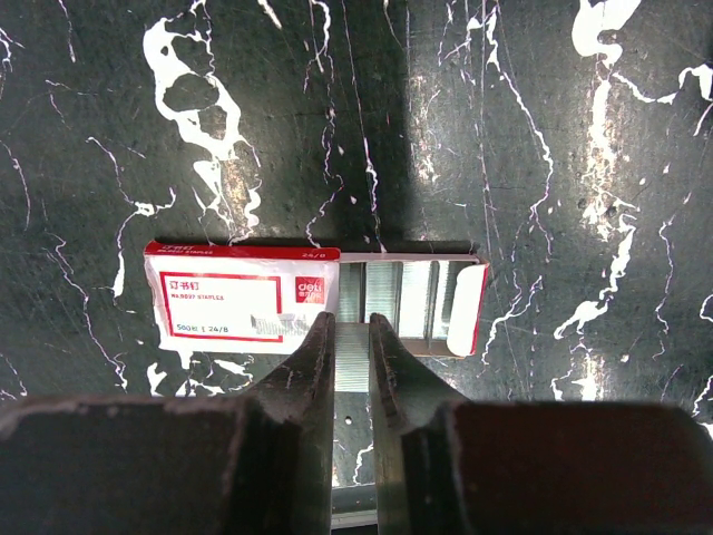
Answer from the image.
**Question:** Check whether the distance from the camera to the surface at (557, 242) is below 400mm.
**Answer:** yes

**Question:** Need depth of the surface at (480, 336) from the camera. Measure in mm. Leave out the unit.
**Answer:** 174

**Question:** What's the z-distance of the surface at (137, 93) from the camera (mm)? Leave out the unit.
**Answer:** 138

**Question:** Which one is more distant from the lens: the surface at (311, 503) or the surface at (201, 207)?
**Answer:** surface at (201, 207)

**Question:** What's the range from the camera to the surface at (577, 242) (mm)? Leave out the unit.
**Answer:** 158

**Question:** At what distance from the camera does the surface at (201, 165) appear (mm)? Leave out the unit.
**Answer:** 147

